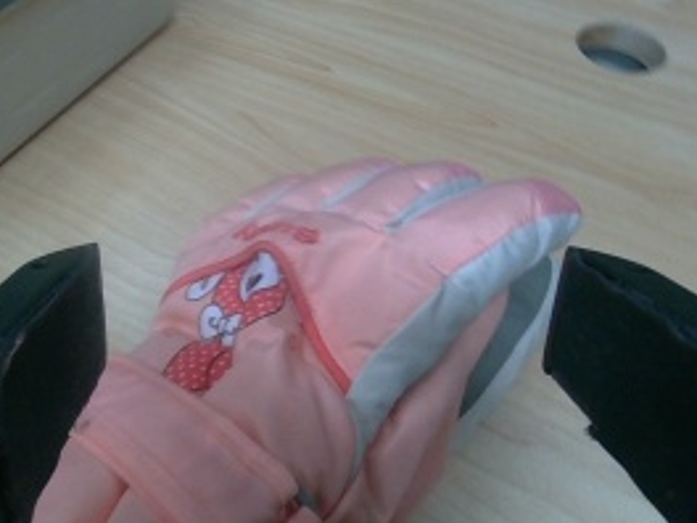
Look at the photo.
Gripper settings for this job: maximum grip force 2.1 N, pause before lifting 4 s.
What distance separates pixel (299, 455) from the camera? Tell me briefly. About 5.0 inches.
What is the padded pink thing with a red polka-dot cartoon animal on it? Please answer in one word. Glove
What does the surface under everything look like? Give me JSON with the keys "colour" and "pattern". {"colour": "light tan", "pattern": "wood grain"}
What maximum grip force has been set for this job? The maximum grip force is set to 2.1 N.
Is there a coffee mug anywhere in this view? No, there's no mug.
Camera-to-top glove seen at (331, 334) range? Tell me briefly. It's 5.7 inches away.
